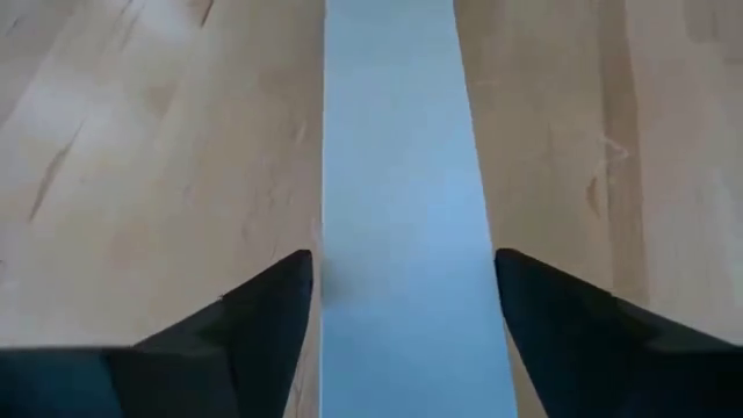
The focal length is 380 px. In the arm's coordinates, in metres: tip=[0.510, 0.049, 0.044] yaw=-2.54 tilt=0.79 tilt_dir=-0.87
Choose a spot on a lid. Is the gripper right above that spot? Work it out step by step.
Lid: pixel (395, 232)
Where the gripper would land: (407, 274)
Offset right in the picture ≈ -0.004 m
Offset up in the picture ≈ 0.012 m
Picture right, in the arm's axes = (cos(yaw), sin(yaw)) = (cos(-2.54), sin(-2.54)) = (-0.824, -0.566)
Picture up, in the arm's axes = (-sin(yaw), cos(yaw)) = (0.566, -0.824)
Move = offset right × picture right + offset up × picture up = -0.004 × (-0.824, -0.566) + 0.012 × (0.566, -0.824) = (0.010, -0.008) m
Target = tip + move = (0.510, 0.049) + (0.010, -0.008) = (0.520, 0.041) m
Distance to move = √(0.010² + (-0.008)²) = 0.013 m
Lined up (within 0.02 m)? 0.013 < 0.02, so yes
